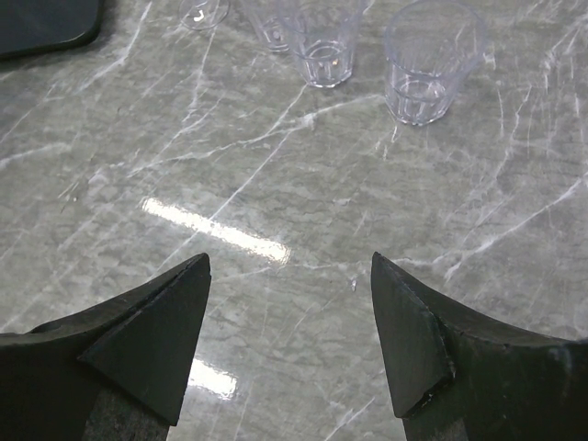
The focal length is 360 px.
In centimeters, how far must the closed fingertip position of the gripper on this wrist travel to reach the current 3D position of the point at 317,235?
21.4

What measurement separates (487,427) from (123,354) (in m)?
0.073

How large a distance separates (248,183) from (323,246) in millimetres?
107

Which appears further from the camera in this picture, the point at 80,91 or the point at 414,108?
the point at 80,91

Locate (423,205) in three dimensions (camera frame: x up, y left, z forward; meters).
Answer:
(0.013, -0.120, 0.356)

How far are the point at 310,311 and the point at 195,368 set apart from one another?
12.3 cm

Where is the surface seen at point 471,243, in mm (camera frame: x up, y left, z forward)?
(-24, -161, 340)

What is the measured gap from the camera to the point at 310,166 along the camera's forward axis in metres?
0.384

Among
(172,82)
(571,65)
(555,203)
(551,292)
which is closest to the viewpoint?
(551,292)

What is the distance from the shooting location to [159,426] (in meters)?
0.099

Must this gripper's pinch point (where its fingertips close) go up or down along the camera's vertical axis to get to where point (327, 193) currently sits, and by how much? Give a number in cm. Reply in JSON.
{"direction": "up", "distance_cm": 4.4}

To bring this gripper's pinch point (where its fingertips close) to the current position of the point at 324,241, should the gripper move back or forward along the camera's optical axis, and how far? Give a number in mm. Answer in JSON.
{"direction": "forward", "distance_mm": 211}

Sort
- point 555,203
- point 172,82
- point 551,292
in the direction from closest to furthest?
point 551,292 → point 555,203 → point 172,82

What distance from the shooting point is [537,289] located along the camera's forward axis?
1.052ft

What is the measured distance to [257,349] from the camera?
0.340m

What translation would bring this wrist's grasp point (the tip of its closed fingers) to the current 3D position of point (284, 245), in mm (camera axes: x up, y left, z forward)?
(-9, 11, 215)

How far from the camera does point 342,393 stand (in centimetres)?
31.9

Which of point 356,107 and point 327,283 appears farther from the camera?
point 356,107

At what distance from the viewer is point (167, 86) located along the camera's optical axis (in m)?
0.440

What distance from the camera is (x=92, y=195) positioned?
1.352ft

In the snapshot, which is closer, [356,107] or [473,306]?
[473,306]

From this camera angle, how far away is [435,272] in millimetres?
337

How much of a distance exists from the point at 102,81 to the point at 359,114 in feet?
1.082

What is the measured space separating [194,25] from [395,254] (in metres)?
0.381

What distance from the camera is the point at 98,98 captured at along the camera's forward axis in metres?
0.450

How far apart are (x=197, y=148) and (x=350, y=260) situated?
213 mm

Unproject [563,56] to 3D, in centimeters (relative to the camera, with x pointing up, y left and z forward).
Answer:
(17.2, -27.9, 37.9)
